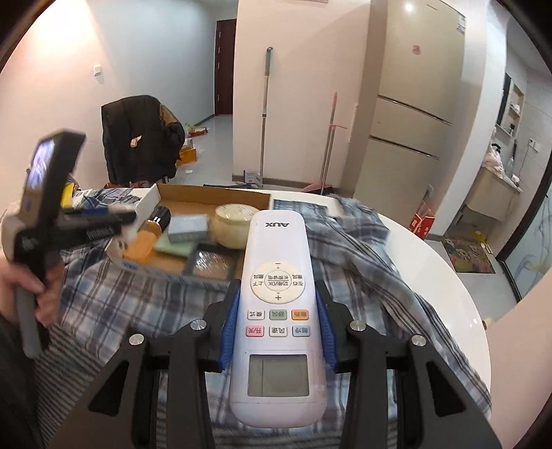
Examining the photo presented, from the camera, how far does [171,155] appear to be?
134.4 centimetres

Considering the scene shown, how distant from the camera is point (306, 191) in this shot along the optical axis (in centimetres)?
154.5

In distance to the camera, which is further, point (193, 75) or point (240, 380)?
point (193, 75)

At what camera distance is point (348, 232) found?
13.86 inches

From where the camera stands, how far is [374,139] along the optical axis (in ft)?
3.371

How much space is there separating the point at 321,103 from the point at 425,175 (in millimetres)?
894

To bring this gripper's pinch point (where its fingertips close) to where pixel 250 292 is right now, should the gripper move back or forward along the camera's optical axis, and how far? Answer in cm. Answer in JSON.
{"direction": "back", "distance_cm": 2.3}

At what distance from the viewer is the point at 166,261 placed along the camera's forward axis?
29.2 centimetres

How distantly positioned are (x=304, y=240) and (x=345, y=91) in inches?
62.08

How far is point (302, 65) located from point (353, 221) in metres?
1.410

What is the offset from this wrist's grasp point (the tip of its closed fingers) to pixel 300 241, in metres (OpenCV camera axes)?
(0.015, -0.029, 0.008)

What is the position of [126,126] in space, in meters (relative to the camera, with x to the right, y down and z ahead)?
(-1.015, -0.712, 1.052)

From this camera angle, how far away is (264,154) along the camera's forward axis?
1.676 metres

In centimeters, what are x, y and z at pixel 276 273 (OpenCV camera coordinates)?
(0.1, 2.3, 11.6)

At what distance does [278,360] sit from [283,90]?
5.382 ft

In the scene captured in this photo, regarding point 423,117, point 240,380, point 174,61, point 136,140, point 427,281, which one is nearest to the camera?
point 240,380

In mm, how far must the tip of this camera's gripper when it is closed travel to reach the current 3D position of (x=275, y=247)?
26

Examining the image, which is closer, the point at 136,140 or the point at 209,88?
the point at 136,140

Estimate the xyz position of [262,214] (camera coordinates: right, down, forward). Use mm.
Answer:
(-10, -12, 161)

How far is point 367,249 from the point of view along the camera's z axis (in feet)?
0.970

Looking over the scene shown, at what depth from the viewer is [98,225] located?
0.141 meters

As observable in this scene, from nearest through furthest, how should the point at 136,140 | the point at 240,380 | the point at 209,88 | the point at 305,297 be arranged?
the point at 240,380 → the point at 305,297 → the point at 136,140 → the point at 209,88

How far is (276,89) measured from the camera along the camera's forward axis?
131.6 centimetres

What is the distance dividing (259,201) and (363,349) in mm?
334

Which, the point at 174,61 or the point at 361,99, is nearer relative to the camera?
the point at 361,99

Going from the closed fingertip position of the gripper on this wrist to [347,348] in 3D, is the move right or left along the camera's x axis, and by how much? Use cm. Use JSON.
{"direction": "right", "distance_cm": 2.6}

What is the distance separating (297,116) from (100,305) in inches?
63.41
